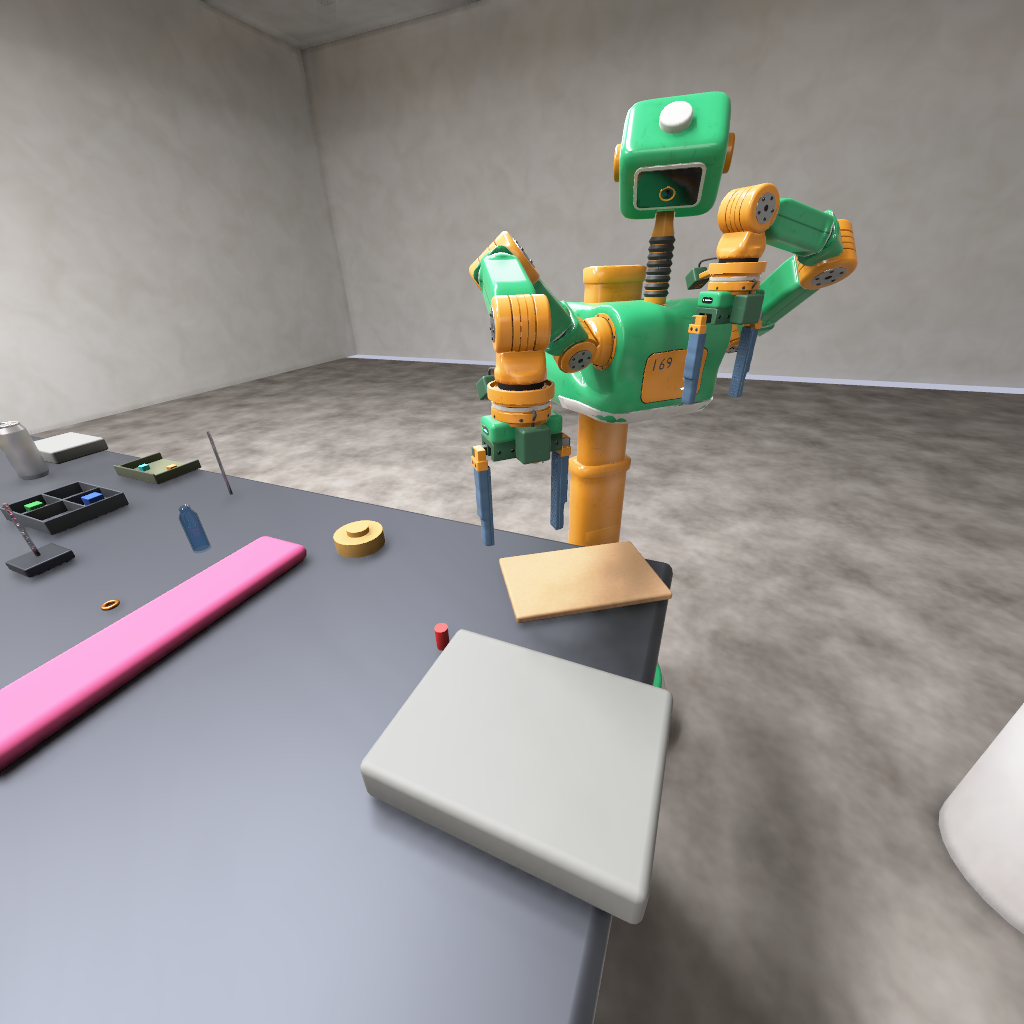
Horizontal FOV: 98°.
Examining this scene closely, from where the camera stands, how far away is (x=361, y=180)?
6.473 meters

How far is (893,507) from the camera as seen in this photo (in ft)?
8.304

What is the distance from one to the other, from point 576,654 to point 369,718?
240 mm

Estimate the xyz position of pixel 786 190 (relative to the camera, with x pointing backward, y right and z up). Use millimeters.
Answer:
(-4735, 2954, 3460)

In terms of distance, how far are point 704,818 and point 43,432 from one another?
6125 mm

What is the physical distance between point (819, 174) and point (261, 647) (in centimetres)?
649.5

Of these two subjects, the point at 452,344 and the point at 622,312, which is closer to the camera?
the point at 622,312

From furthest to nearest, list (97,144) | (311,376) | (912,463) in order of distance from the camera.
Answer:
(311,376) → (97,144) → (912,463)

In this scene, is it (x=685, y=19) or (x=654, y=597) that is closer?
(x=654, y=597)

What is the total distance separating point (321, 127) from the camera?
6354mm

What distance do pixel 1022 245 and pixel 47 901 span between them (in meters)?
7.186

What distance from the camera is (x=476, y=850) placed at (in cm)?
35.2

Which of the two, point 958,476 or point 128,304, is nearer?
point 958,476

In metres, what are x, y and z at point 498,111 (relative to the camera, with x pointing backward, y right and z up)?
(-5.430, -0.167, 4.943)

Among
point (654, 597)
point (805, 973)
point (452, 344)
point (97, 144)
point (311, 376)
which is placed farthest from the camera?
point (452, 344)

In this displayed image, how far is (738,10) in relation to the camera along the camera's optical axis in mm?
4292

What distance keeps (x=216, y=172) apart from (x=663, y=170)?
6995mm

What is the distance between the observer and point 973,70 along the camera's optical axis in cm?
391.0

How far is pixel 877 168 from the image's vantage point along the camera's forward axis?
14.444ft

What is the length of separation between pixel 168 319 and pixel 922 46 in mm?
8000

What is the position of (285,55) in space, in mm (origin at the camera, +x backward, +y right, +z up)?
(-5825, -2999, 6044)

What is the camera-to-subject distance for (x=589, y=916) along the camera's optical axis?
12.37 inches

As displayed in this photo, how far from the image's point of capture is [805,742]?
1310 mm
